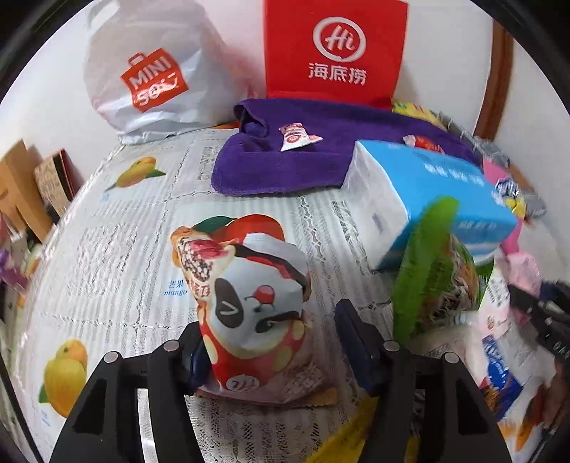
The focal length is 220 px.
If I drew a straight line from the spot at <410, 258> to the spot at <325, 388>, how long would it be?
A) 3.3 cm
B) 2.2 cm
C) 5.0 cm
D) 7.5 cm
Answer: D
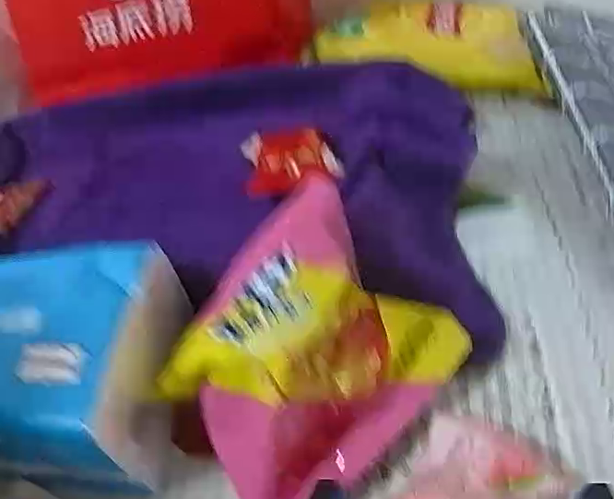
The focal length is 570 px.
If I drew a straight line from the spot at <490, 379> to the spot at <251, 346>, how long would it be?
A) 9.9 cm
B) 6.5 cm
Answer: A
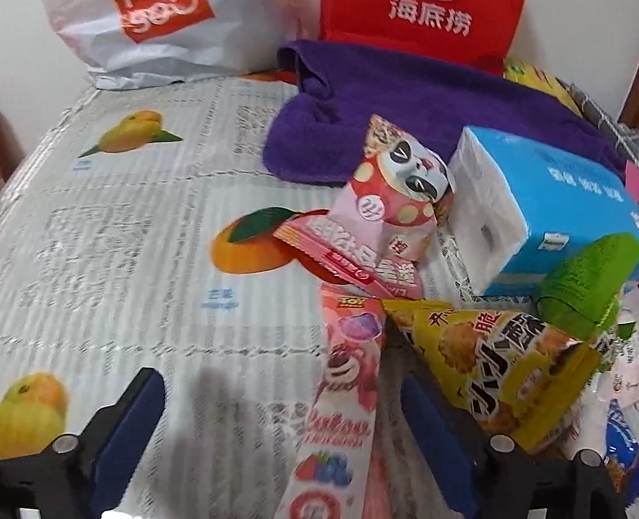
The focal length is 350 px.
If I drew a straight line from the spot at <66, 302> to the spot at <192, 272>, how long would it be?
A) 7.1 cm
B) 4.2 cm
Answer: A
